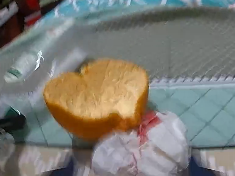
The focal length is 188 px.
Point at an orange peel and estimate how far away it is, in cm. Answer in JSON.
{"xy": [98, 102], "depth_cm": 13.3}
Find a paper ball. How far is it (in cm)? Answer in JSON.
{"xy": [142, 160], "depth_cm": 10.0}
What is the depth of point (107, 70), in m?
0.167
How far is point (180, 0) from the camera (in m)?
0.363
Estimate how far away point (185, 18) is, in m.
0.318
